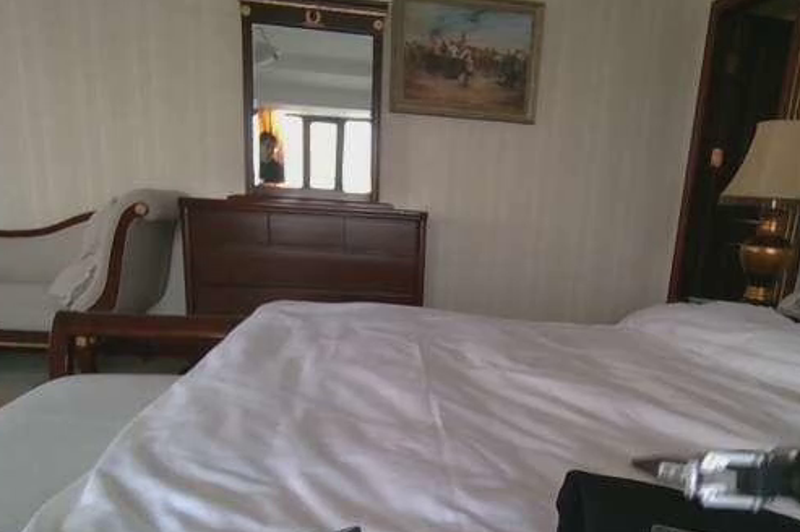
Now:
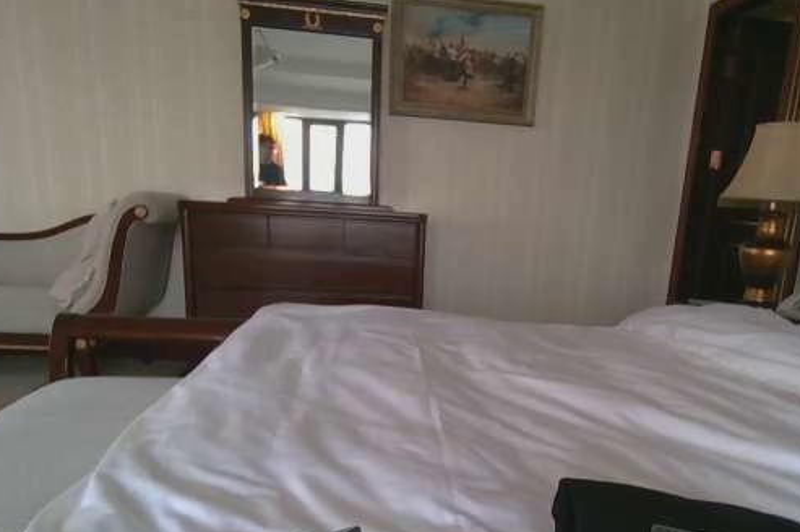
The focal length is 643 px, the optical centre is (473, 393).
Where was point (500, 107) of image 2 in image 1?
[501, 105]
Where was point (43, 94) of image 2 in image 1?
[42, 92]
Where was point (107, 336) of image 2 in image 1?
[107, 334]
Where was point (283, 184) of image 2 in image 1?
[283, 181]
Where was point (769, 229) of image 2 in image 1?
[771, 227]
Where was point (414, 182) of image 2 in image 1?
[415, 180]
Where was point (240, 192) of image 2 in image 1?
[241, 189]
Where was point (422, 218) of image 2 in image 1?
[423, 216]
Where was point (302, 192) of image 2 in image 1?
[302, 189]
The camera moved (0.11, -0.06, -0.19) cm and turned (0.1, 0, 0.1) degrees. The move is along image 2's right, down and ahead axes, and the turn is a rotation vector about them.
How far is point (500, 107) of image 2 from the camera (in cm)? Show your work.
In image 1: (501, 105)
Lens distortion: small
Corrected for the turn = (501, 105) rotated by (-0.1, 0, -0.1) degrees = (500, 106)
Parallax in y = 106 - 107 = -1 px, too small to triangulate
Depth by eye ≈ 352.4 cm
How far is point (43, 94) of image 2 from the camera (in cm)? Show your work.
In image 1: (42, 92)
Lens distortion: small
Corrected for the turn = (42, 92) rotated by (-0.1, 0, -0.1) degrees = (42, 94)
Parallax in x = 42 - 43 = -1 px, too small to triangulate
Depth by eye ≈ 314.8 cm
